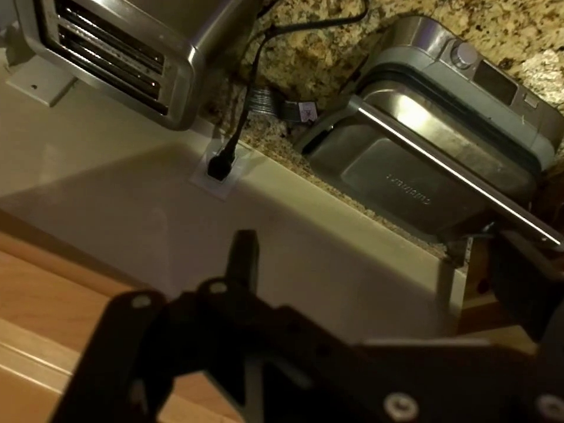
Range to the toaster at (111,58) in centimetres?
59.0
How distant is the plug at (221,166) from the toaster at (111,58) in centimetres?
21.9
The plug at (221,166) and the spot at (479,116): which of them is farther from the lens?
plug at (221,166)
How much distance separates the camera from the spot at (442,235) in centimetres?
69.4
I need to know: is the spot at (184,145) over 60 cm from the camera? Return a boolean.
true
